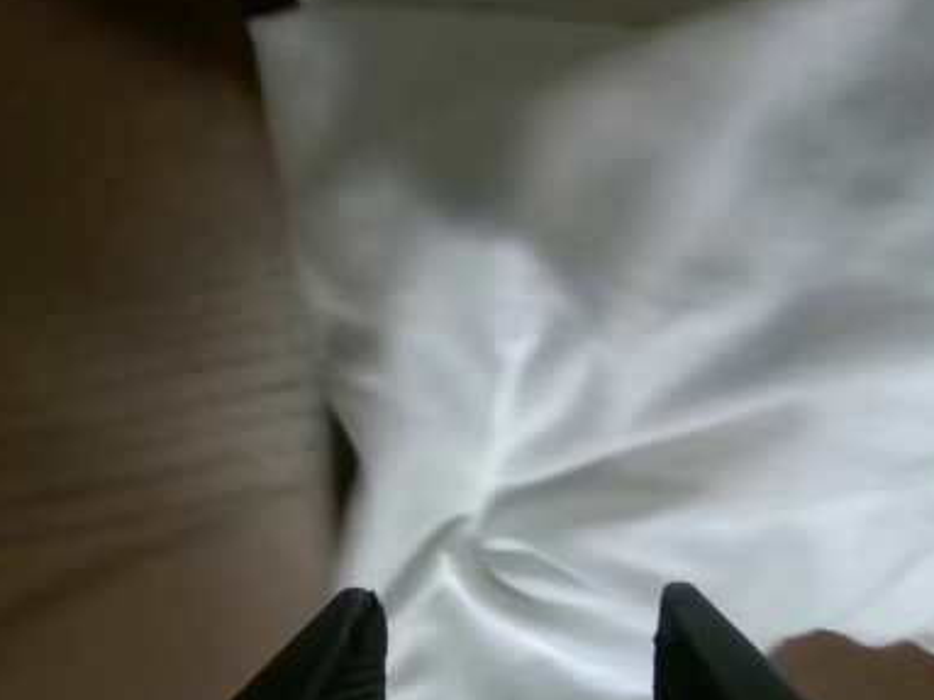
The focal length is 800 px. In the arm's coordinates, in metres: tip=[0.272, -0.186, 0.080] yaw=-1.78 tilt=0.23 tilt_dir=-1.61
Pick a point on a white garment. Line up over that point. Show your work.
White garment: at (784, 232)
Where the gripper would land: (412, 351)
Offset right in the picture: about 0.081 m
Offset up in the picture: about 0.023 m
Picture right, in the arm's axes = (cos(yaw), sin(yaw)) = (cos(-1.78), sin(-1.78)) = (-0.208, -0.978)
Picture up, in the arm's axes = (-sin(yaw), cos(yaw)) = (0.978, -0.208)
Move = offset right * picture right + offset up * picture up = 0.081 * (-0.208, -0.978) + 0.023 * (0.978, -0.208) = (0.006, -0.084) m
Target = tip + move = (0.272, -0.186) + (0.006, -0.084) = (0.278, -0.270) m
Distance to move = sqrt(0.006^2 + (-0.084)^2) = 0.084 m
Lined up already (within 0.02 m)? 0.084 >= 0.02, so no
